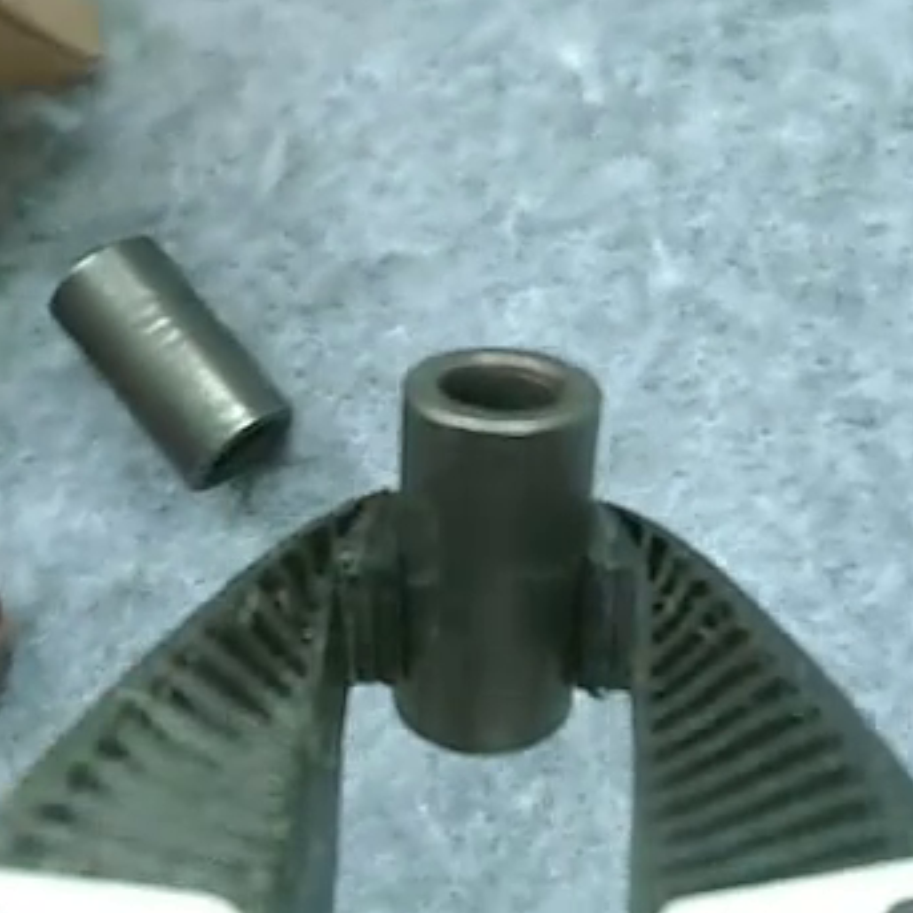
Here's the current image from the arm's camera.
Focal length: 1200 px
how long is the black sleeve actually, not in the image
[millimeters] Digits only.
39

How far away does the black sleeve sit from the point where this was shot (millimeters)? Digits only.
103

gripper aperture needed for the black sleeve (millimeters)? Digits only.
17

